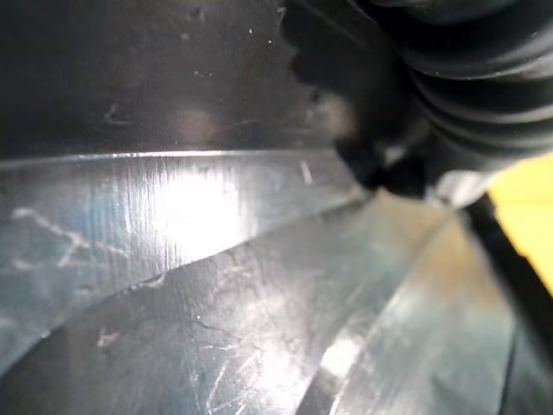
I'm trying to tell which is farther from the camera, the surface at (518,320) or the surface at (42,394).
the surface at (518,320)
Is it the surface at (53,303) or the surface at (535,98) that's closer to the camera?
the surface at (535,98)
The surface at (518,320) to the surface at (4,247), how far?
0.207 m
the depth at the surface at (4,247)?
0.083 m
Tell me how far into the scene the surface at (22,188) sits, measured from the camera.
0.089 m
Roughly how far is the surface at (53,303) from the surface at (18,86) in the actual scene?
0.069 m
